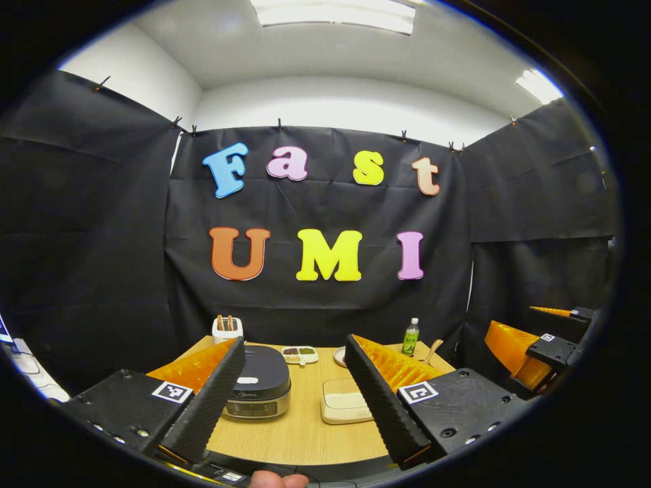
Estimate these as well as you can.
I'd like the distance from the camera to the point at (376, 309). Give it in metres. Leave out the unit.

1.079

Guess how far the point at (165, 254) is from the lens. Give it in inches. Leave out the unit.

35.8

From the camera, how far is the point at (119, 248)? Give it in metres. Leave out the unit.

0.622

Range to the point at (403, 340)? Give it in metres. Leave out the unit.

1.047

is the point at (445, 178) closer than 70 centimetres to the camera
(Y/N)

N.

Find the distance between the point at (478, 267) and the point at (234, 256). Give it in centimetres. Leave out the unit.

134.7

